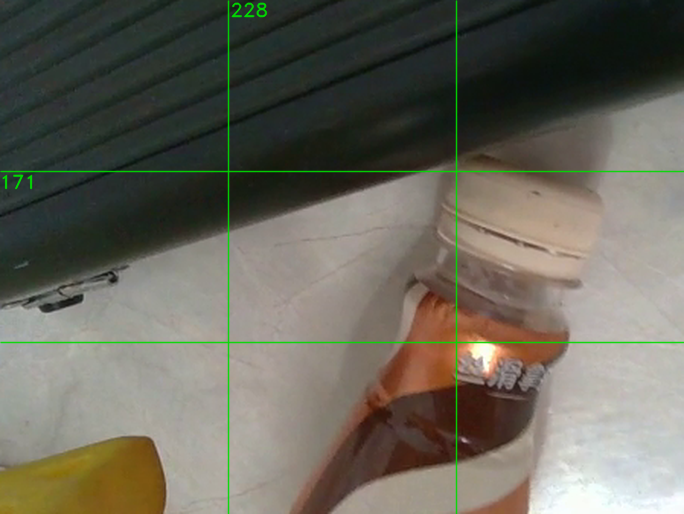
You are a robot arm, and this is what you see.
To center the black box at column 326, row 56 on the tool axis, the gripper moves 1in to the left and 2in up.
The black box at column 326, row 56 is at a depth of 3in.
